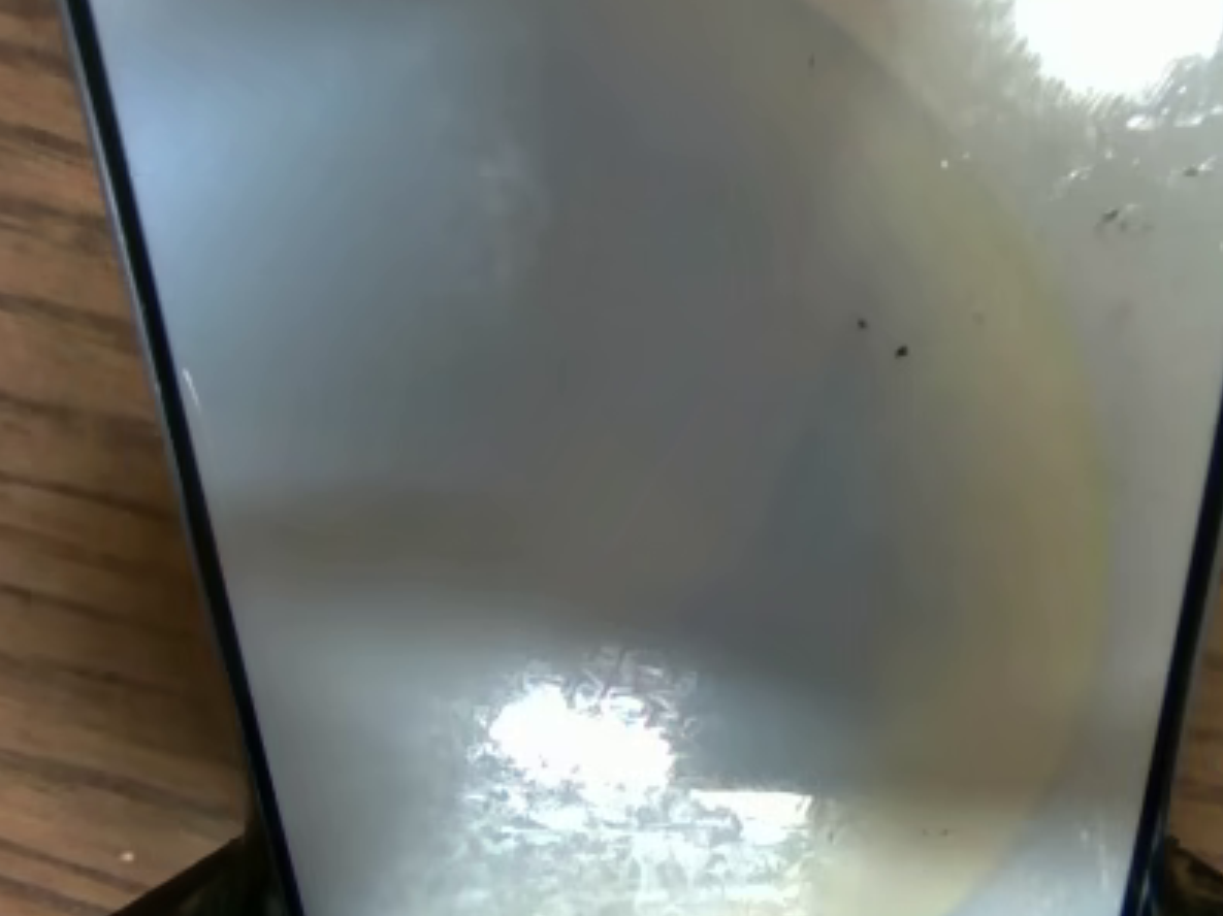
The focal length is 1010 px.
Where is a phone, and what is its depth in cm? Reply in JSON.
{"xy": [707, 298], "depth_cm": 6.7}
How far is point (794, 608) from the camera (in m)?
0.076
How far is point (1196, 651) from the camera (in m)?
0.085
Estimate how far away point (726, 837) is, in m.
0.085
